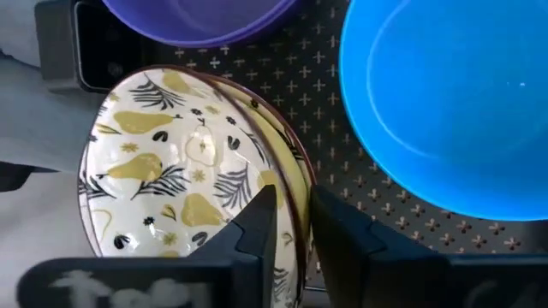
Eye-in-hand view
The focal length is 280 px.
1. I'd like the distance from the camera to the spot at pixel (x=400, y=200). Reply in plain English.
Roughly 0.158m from the viewpoint.
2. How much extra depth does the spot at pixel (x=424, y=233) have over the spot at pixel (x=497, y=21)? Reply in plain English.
0.029m.
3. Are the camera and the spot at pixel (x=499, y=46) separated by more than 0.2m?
no
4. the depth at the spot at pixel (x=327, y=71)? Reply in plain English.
I'd say 0.158m.
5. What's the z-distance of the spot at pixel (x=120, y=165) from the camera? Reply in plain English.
The spot at pixel (x=120, y=165) sits about 0.135m away.
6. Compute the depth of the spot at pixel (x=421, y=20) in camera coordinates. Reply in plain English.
Around 0.133m.
